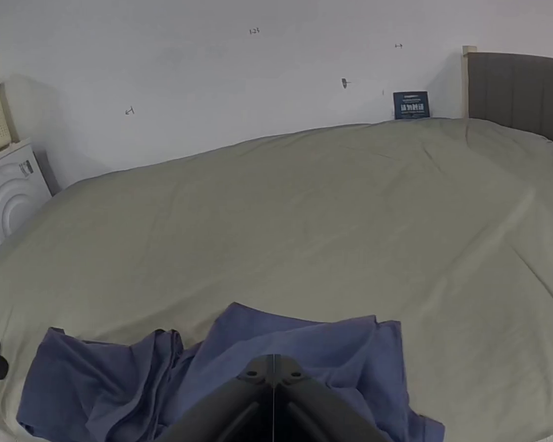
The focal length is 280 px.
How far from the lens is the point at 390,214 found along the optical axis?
0.449 m

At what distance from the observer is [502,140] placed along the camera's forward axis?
0.664 metres

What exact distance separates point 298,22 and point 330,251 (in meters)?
1.048

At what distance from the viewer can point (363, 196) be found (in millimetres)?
522

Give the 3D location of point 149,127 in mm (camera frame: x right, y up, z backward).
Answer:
(-595, 445, -1182)

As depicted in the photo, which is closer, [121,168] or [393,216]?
[393,216]

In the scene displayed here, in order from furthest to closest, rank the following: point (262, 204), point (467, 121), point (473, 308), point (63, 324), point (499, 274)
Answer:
point (467, 121), point (262, 204), point (63, 324), point (499, 274), point (473, 308)

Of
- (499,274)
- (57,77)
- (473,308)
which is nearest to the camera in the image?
(473,308)

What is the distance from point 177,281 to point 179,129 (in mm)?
994

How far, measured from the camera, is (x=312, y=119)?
1179mm

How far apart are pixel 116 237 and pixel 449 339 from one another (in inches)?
25.08

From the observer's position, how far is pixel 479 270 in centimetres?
30.0

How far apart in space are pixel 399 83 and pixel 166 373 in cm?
132.6

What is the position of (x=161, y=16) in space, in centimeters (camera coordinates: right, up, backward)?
(-49.5, 89.8, -94.1)

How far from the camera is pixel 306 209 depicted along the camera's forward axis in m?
0.511

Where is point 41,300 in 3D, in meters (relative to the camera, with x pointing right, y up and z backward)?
(-0.456, -0.147, -0.399)

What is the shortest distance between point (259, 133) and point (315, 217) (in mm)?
833

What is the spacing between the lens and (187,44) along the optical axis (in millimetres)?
1015

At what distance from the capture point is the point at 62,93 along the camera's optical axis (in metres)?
1.063

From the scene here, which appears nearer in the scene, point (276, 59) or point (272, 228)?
point (272, 228)

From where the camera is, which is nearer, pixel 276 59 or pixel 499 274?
pixel 499 274

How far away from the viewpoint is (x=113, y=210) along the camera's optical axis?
28.29 inches

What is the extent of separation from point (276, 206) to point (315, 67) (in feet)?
2.740
